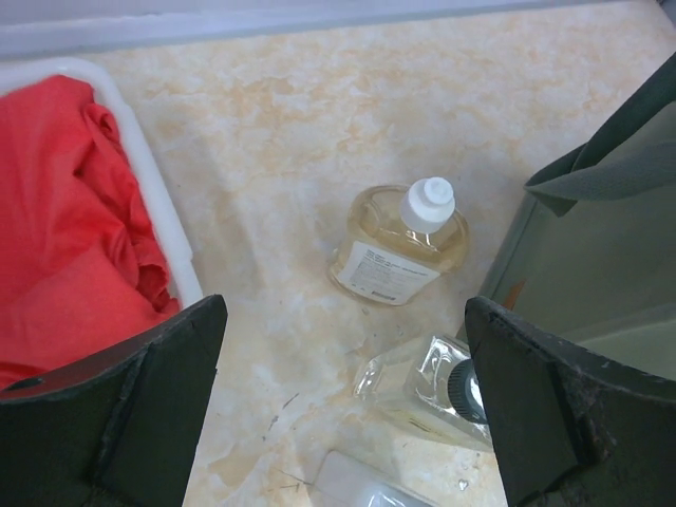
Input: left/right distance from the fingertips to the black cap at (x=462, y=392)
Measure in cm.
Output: right: 6.1 centimetres
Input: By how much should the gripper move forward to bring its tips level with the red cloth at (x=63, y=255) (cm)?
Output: 10.4 centimetres
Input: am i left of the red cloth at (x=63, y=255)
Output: no
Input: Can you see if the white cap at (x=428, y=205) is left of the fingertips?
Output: no
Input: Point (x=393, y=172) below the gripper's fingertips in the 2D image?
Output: no
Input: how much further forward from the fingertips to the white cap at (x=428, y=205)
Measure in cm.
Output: 9.9 centimetres
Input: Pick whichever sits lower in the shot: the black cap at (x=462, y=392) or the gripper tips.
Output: the black cap at (x=462, y=392)
